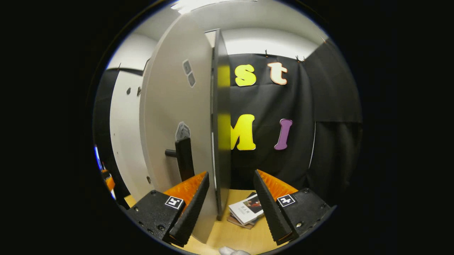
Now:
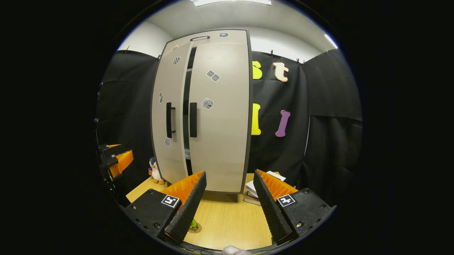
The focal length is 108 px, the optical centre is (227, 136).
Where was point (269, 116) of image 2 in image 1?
[265, 128]
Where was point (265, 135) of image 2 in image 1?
[261, 149]
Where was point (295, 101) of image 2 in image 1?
[297, 106]
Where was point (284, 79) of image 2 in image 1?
[282, 82]
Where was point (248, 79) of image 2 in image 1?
[211, 90]
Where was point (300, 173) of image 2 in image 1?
[304, 186]
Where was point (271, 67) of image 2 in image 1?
[266, 69]
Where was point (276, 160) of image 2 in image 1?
[277, 174]
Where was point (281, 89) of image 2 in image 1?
[279, 94]
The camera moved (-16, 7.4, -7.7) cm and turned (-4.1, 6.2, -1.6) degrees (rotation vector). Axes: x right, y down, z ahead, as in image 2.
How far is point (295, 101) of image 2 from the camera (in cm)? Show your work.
Same point in image 1: (297, 106)
Lens distortion: too large to triangulate
Estimated depth ≈ 88.8 cm
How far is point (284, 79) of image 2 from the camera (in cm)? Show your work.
Same point in image 1: (282, 82)
Lens distortion: too large to triangulate
Estimated depth ≈ 83.5 cm
